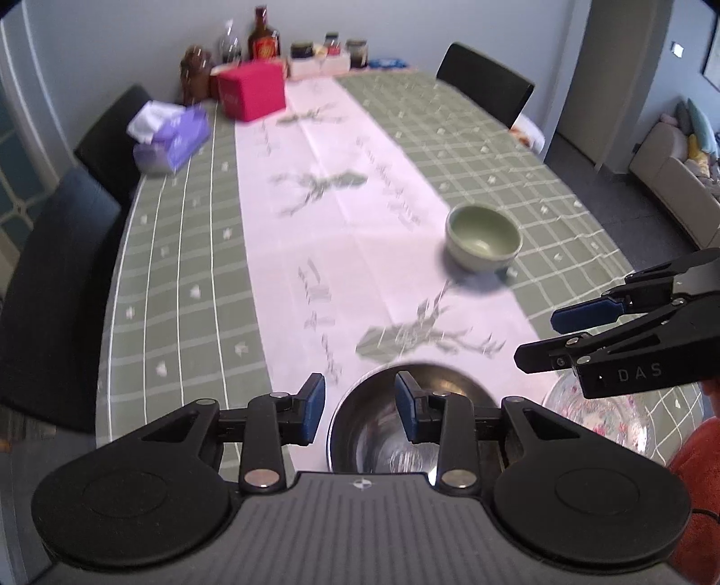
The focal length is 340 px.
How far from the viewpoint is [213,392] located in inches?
12.47

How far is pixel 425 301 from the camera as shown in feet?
1.269

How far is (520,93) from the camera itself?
0.612 metres

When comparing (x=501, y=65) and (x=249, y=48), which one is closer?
(x=501, y=65)

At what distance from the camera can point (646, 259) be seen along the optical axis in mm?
1486

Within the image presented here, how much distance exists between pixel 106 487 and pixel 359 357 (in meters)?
0.306

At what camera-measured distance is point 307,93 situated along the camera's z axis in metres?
0.760

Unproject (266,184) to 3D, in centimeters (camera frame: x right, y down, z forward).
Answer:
(-15.6, -19.0, 51.4)

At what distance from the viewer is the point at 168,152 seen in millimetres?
512

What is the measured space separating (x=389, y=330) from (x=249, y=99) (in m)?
0.607

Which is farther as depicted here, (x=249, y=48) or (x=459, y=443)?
(x=249, y=48)

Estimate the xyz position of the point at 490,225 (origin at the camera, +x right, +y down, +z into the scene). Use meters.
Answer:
(0.174, -0.100, 0.419)

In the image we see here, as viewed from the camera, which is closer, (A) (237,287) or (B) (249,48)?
(A) (237,287)

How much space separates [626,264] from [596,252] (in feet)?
0.224

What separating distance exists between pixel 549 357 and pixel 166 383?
1.180ft

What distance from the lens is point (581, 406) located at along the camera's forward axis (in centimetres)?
29.4

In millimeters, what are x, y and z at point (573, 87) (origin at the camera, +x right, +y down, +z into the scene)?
(1739, -1739, 1918)

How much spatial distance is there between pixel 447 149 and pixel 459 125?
13.5cm

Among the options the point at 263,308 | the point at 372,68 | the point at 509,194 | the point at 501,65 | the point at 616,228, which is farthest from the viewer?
the point at 616,228

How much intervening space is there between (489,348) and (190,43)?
1.114 meters

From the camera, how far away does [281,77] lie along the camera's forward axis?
2.063ft

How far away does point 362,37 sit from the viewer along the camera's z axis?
2.835 feet

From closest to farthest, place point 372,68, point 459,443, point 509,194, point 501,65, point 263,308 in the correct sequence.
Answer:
1. point 459,443
2. point 263,308
3. point 509,194
4. point 501,65
5. point 372,68
